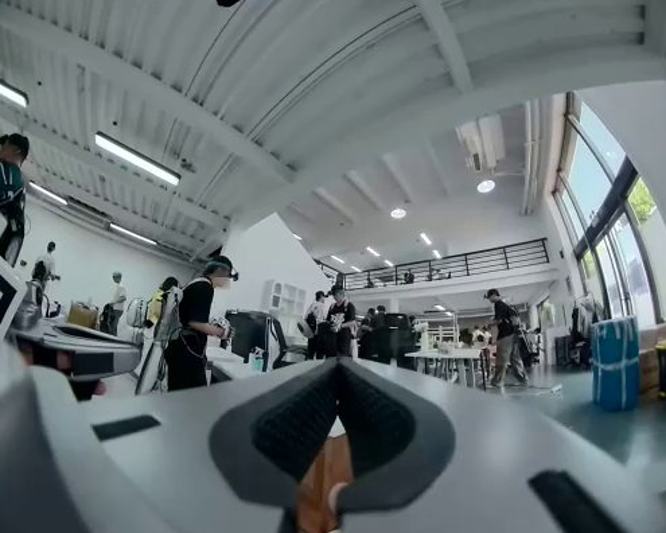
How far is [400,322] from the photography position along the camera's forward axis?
7.316 feet

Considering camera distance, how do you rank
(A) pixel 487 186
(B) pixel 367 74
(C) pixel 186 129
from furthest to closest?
(A) pixel 487 186
(C) pixel 186 129
(B) pixel 367 74

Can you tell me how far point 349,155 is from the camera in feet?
5.761

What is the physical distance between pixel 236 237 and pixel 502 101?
379.1 centimetres

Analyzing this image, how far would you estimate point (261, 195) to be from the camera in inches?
108.30

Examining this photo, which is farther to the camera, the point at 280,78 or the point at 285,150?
the point at 285,150

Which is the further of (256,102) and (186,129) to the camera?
(186,129)

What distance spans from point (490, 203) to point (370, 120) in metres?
5.791

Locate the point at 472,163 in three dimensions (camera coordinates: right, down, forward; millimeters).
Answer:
(3415, -2511, 4051)

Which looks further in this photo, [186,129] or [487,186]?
[487,186]

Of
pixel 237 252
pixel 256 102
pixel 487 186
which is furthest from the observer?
pixel 487 186

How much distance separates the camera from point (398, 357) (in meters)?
2.138

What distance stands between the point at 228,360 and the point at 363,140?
8.211 feet

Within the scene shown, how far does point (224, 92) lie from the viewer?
1.349 meters

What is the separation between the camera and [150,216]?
11.838ft

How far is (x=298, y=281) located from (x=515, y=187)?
6.944m

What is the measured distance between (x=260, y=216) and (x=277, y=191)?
22.39 inches

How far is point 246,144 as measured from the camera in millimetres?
1856

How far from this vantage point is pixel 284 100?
1.458 meters

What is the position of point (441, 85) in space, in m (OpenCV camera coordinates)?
(0.856, -1.433, 1.161)

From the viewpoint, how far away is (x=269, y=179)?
248.0cm

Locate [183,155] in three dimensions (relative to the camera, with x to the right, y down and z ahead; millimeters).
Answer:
(-1906, -1393, 2064)

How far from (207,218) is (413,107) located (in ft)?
11.679
